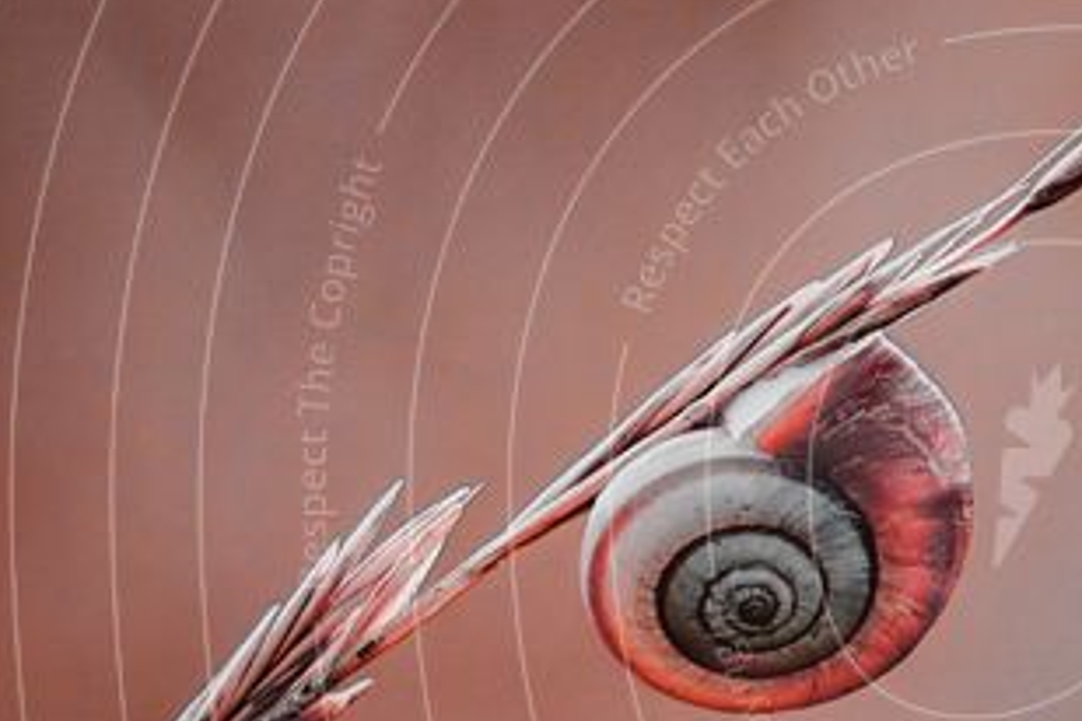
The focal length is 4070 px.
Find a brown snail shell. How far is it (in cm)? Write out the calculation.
Position in the image: (786, 537)
Opposite edges: (614, 652), (957, 418)
Apparent size = √((957 − 614)² + (652 − 418)²) = 415 px
True size ≈ 1.4 cm
Depth = focal length × true size / apparent size = 4070 × 1.4 / 415 = 13.7 cm
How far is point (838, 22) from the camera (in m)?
0.14
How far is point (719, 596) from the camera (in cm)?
13.6
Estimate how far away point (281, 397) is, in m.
0.14
